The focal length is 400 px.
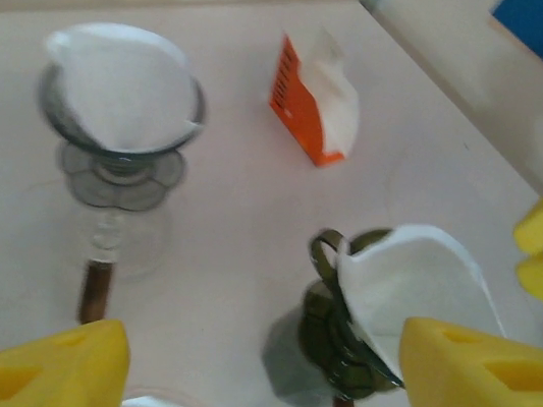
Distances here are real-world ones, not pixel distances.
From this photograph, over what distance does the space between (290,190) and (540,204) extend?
0.305 m

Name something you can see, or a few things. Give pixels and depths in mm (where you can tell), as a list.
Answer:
- filter box (297,100): 508 mm
- grey dripper (124,165)

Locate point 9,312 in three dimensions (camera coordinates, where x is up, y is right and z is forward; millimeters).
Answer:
(-93, -222, 332)

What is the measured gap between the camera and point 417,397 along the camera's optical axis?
0.288 feet

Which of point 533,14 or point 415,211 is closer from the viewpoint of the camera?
point 415,211

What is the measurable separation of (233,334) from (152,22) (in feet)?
1.566

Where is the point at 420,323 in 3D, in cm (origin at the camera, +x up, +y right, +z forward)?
(-2.6, 3.2, 8.7)

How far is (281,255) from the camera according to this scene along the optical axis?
448 millimetres

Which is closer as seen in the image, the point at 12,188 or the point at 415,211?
the point at 12,188

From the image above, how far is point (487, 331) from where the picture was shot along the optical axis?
25.1cm

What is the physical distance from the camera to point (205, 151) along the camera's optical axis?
0.494 m

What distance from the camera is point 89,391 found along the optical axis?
0.075 meters

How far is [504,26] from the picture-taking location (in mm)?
689

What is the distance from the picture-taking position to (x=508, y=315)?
0.503m

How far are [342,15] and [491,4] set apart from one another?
0.262 m

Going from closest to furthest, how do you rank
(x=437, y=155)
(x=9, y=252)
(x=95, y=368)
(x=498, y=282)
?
(x=95, y=368), (x=9, y=252), (x=498, y=282), (x=437, y=155)

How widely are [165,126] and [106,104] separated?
0.038 metres

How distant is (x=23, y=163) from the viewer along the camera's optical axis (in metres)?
0.408
